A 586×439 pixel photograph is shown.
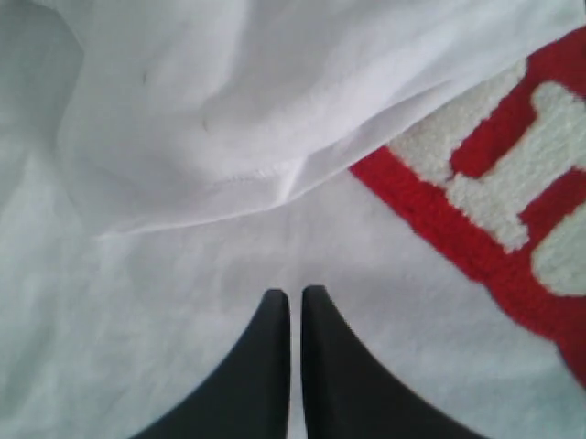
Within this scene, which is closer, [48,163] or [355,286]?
[355,286]

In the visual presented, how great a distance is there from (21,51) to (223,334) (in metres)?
0.140

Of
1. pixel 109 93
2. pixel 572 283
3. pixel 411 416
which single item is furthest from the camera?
pixel 109 93

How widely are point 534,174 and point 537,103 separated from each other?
20 millimetres

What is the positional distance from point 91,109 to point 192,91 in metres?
0.041

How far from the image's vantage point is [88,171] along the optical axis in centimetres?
17.6

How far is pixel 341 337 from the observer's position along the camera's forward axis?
0.297 feet

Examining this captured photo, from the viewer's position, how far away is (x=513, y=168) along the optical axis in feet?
0.437

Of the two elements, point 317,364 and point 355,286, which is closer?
point 317,364

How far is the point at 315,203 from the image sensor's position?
0.498 ft

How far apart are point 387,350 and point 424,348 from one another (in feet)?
0.038

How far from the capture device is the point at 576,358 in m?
0.133

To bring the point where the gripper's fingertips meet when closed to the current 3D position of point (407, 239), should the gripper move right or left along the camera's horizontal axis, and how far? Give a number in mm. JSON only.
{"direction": "right", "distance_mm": 36}

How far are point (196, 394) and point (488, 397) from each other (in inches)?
4.20

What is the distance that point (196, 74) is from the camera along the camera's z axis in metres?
0.159

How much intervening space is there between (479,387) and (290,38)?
0.413ft

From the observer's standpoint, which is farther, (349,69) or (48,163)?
(48,163)

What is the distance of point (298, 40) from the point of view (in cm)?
14.8

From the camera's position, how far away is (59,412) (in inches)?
7.41

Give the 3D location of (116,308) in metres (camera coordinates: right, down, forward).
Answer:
(-0.068, 0.042, 0.178)

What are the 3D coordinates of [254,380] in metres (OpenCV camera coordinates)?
(-0.006, 0.030, 0.076)

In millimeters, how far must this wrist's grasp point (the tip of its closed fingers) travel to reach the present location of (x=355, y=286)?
36

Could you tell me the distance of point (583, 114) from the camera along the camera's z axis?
127mm

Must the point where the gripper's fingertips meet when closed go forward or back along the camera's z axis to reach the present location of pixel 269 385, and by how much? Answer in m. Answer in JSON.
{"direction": "back", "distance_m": 0.046}

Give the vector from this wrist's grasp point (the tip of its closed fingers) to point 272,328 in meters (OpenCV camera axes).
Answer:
(-0.006, -0.007, -0.026)

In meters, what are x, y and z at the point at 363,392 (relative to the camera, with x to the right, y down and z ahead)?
(0.011, 0.030, 0.071)

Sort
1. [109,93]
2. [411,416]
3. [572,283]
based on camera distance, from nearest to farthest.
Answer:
[411,416] → [572,283] → [109,93]
